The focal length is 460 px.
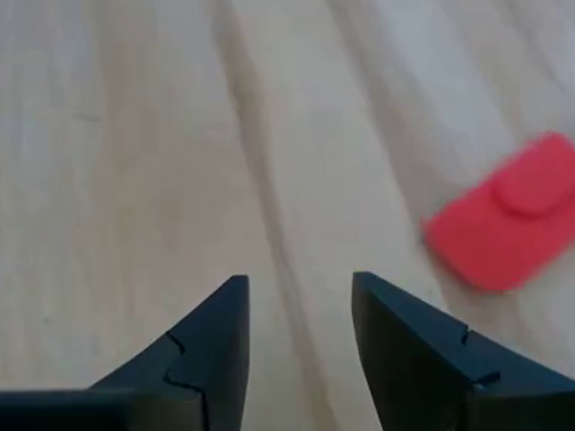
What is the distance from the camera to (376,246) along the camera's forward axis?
0.153m

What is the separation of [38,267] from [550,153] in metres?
0.177

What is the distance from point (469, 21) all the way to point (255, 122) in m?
0.101

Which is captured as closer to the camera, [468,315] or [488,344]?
[488,344]

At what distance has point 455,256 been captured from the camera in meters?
0.145

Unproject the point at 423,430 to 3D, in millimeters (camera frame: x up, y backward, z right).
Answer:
(-34, -73, 21)

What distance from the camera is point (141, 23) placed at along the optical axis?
0.194m

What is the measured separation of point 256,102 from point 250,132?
14 millimetres

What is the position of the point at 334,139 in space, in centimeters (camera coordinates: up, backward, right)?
(2.8, -17.0, 1.7)

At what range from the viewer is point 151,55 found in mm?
187

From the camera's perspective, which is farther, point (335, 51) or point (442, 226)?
point (335, 51)

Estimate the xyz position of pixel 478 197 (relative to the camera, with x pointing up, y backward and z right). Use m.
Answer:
(0.006, -0.152, 0.061)

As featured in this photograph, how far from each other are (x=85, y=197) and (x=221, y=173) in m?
0.050

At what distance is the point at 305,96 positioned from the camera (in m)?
0.178

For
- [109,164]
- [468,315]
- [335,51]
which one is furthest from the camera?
[335,51]

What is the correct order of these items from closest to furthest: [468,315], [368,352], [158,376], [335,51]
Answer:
1. [158,376]
2. [368,352]
3. [468,315]
4. [335,51]

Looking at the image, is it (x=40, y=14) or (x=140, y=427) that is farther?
(x=40, y=14)

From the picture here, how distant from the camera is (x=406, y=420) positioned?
0.080m

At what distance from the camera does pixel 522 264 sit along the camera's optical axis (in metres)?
0.144

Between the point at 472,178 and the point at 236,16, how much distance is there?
0.118 metres

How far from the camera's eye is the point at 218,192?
161 millimetres

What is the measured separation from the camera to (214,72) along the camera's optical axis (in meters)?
0.183

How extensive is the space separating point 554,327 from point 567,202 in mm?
40
